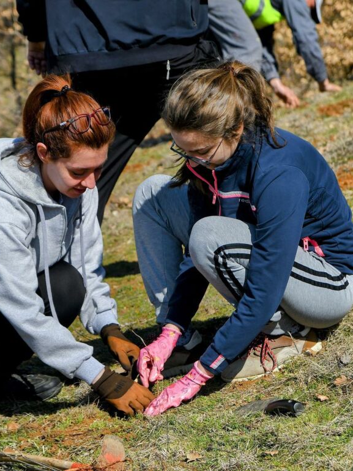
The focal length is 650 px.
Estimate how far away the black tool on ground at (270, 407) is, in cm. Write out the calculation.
Endpoints: (239, 407), (305, 409)
True size ≈ 26.0 cm
Size in pixels = √((305 − 239)² + (409 − 407)²) = 66 px
Distance = focal length × true size ÷ size in pixels = 650 × 26.0 ÷ 66 = 256.1 cm
